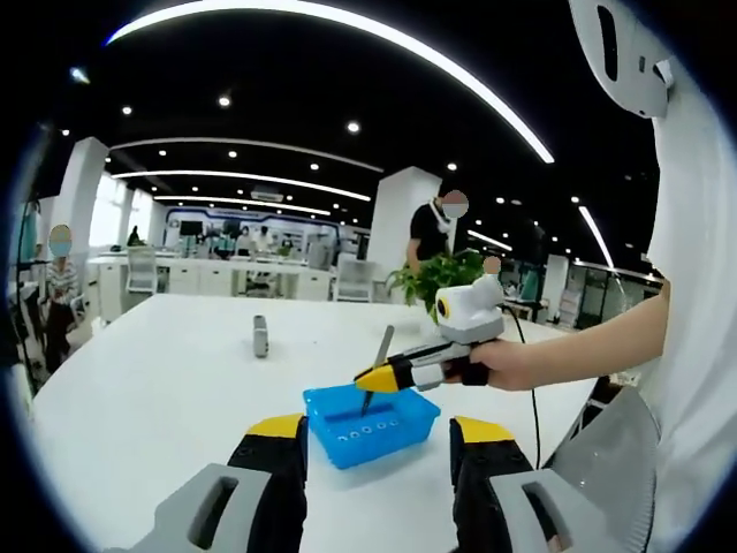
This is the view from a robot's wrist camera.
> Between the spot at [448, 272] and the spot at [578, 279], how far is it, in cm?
615.2 centimeters
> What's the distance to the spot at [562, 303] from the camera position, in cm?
503.4 centimeters
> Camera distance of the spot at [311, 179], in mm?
4516 millimeters
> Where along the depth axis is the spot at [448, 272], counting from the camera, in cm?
78.1 centimeters
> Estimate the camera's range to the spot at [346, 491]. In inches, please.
8.1 inches
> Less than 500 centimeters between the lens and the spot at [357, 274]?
Yes
